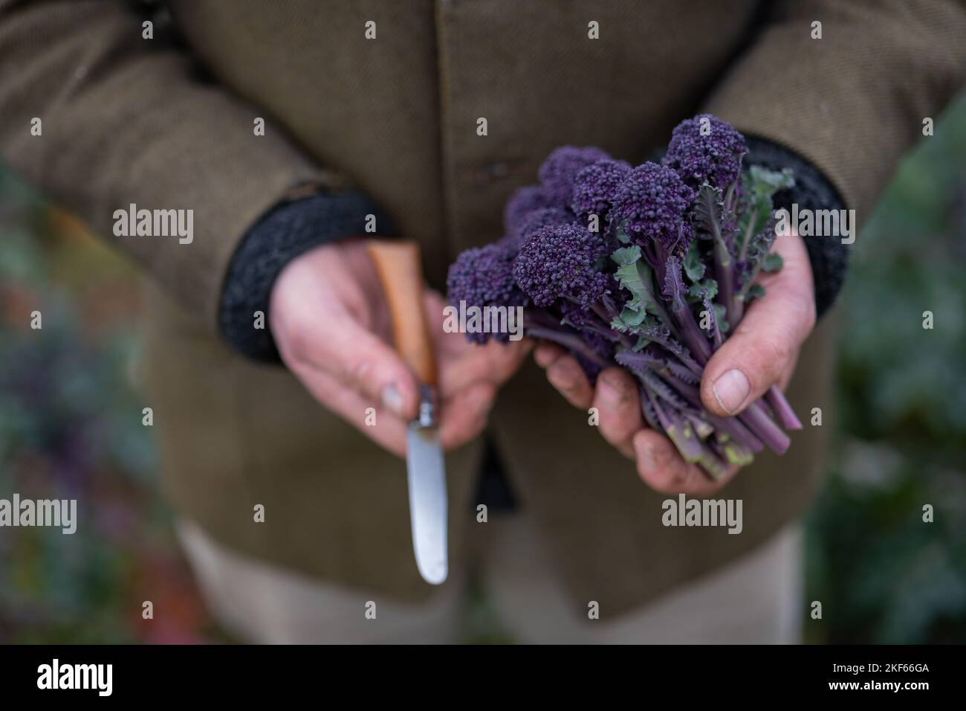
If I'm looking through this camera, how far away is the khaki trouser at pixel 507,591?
84.1 cm
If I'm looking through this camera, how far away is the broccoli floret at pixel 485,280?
53.9 cm
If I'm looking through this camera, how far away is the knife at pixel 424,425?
59.7 cm
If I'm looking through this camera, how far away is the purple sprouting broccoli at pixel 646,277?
52.9 cm
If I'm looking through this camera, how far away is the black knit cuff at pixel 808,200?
58.3 cm
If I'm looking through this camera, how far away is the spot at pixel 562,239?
51.1 cm
